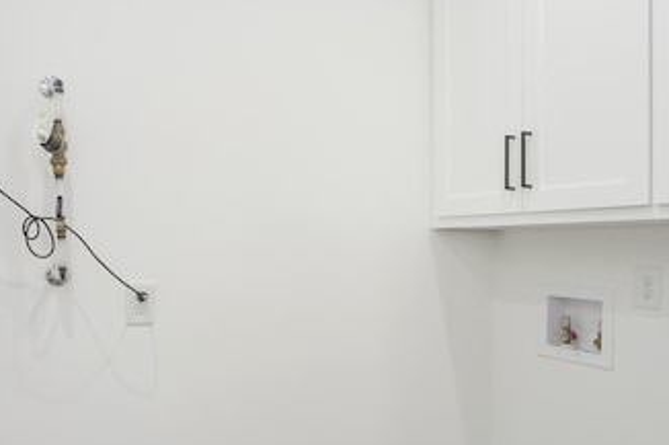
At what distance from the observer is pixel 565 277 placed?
212 cm

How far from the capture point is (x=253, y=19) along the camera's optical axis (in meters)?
1.92

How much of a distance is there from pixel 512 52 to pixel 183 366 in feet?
4.73

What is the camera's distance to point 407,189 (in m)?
2.21

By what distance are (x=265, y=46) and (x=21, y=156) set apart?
85 centimetres

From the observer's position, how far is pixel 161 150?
5.74 ft

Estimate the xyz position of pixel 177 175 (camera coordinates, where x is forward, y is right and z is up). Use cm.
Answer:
(177, -50, 15)

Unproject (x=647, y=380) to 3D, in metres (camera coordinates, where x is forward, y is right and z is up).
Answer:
(1.85, 0.94, -0.49)

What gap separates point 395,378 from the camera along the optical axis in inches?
84.1

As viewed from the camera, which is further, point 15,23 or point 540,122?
point 540,122

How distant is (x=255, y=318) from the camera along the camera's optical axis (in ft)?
6.20

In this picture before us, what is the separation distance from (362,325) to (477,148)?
0.73 m

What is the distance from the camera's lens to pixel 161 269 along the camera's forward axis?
1737mm

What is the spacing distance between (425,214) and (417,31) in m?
0.68

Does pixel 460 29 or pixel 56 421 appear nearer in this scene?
pixel 56 421

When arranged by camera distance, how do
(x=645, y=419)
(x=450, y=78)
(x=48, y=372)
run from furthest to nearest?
1. (x=450, y=78)
2. (x=645, y=419)
3. (x=48, y=372)

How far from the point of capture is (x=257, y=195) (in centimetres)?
191

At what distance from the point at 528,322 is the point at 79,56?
5.92 feet

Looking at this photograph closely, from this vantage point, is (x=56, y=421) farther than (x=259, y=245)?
No

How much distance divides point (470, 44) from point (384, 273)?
2.81ft

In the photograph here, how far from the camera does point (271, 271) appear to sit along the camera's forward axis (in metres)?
1.92

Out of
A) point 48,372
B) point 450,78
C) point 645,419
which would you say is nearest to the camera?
point 48,372

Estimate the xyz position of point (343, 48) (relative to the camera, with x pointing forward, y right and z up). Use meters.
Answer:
(2.09, 0.02, 0.61)
